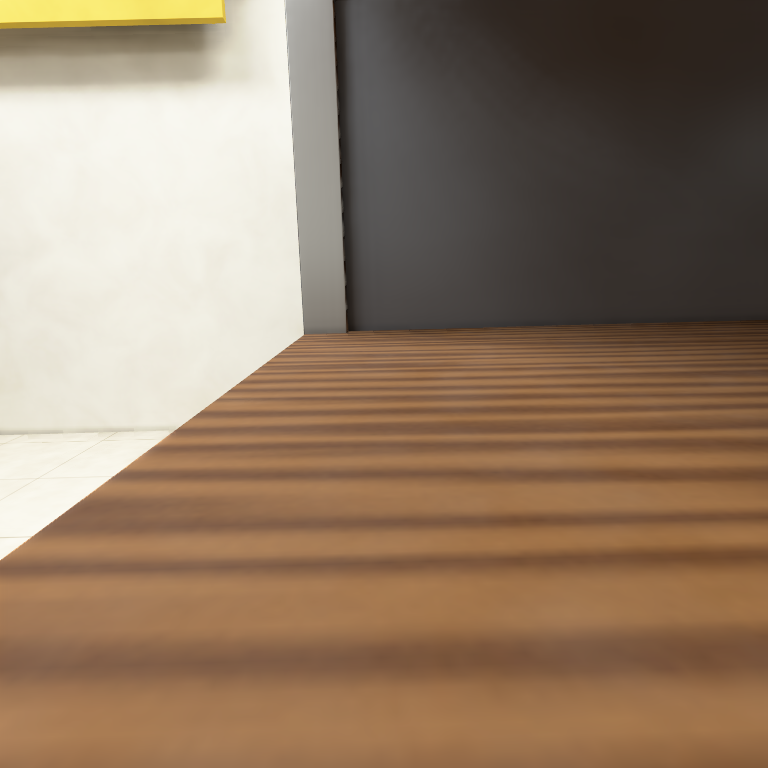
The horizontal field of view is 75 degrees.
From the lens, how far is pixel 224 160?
244.4cm

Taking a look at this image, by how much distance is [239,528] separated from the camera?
0.402 feet

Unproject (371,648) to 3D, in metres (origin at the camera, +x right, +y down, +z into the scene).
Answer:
(-0.002, 0.043, 0.082)

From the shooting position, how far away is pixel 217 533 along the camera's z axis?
0.12 metres

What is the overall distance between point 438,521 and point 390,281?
48.3 centimetres

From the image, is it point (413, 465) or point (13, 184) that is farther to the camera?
point (13, 184)

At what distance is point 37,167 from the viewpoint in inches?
96.11

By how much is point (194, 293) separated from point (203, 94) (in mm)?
938

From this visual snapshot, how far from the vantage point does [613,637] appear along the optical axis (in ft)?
0.27

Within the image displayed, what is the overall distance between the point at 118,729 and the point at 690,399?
0.25 meters

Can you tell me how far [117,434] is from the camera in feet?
8.76

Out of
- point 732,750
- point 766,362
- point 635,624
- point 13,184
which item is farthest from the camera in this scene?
point 13,184

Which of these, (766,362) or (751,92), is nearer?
(766,362)

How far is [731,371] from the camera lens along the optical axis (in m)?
0.30

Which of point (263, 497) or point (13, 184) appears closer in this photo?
point (263, 497)

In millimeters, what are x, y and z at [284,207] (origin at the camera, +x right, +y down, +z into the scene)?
(-494, -877, 2492)

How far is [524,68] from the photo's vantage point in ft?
1.76

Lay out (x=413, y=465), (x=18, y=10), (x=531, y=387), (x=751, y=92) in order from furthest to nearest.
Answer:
(x=18, y=10) → (x=751, y=92) → (x=531, y=387) → (x=413, y=465)

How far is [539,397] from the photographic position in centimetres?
24.6

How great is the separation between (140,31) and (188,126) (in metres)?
0.45

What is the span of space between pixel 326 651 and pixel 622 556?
0.07 m

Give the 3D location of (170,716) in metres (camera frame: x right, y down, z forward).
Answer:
(-0.030, 0.046, 0.070)

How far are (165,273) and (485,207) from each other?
236.0 cm
